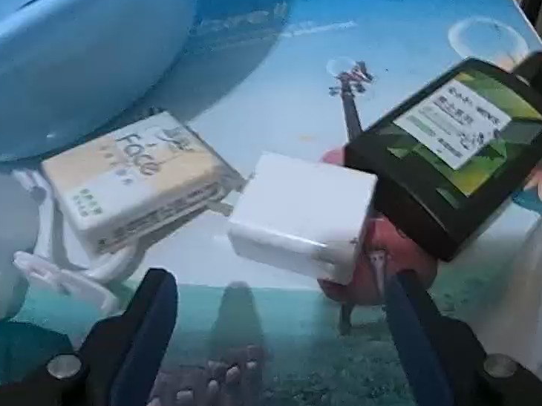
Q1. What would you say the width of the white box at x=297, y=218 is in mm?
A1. ~46 mm

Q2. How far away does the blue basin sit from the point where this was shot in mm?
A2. ~132 mm

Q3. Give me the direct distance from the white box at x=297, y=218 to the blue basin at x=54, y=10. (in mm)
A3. ~109 mm

